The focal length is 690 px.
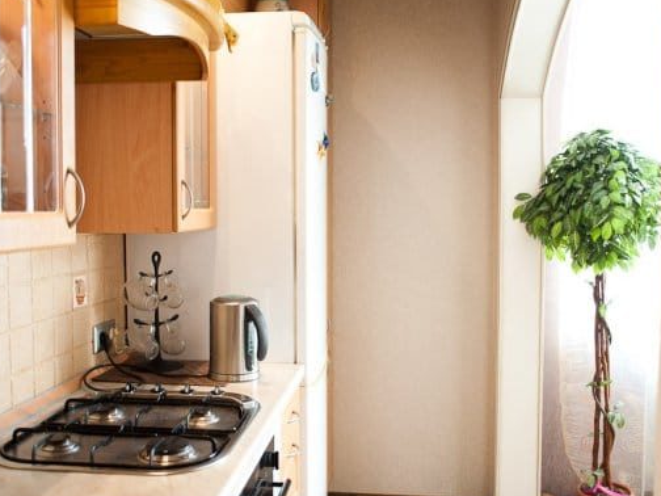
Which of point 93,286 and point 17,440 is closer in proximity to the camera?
point 17,440

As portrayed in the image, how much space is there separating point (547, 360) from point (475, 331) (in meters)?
0.37

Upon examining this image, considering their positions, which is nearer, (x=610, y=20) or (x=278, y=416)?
(x=278, y=416)

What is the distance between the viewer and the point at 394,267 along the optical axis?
3.52 metres

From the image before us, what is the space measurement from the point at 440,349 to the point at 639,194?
1.26 meters

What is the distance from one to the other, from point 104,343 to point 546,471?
7.41ft

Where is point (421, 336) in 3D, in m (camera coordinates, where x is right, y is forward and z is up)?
(0.47, 3.52, -0.45)

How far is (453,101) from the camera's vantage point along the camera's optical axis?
135 inches

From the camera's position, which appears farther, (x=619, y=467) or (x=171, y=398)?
(x=619, y=467)

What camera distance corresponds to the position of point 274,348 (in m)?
2.47

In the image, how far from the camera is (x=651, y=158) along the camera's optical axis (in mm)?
2870

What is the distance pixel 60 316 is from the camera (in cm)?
205

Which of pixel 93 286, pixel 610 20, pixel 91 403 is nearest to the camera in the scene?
pixel 91 403

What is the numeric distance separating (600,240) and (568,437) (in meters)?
1.11

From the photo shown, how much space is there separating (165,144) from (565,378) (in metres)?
2.26

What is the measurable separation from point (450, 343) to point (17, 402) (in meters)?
2.20

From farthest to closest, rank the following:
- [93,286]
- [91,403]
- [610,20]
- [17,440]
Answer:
1. [610,20]
2. [93,286]
3. [91,403]
4. [17,440]

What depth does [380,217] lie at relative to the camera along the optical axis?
351 centimetres

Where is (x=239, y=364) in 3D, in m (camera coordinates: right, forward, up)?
(-0.29, 2.21, -0.37)

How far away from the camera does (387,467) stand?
3566 millimetres

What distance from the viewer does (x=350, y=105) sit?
3489mm

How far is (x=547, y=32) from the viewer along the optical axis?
106 inches

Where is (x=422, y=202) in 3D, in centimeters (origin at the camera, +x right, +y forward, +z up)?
(47, 348, 23)
